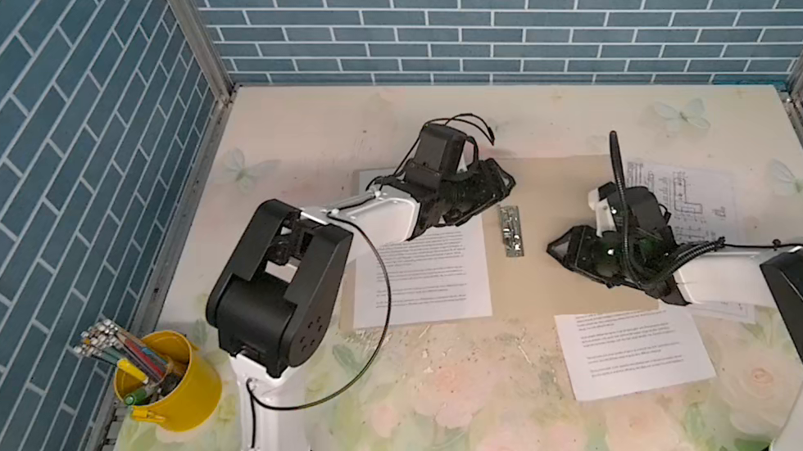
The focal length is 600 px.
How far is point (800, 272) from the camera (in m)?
0.525
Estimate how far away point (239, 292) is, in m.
0.529
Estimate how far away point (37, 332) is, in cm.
75.1
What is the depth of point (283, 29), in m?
1.176
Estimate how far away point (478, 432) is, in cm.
82.0
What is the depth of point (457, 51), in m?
1.216
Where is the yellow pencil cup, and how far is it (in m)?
(172, 385), 0.739 m
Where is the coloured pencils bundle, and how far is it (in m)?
(141, 372), 0.757 m
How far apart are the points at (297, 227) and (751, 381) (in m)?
0.683
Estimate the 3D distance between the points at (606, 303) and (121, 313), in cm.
74.9
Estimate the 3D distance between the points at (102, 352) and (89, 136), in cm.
31.2
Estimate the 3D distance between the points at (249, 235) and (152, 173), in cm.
59.4
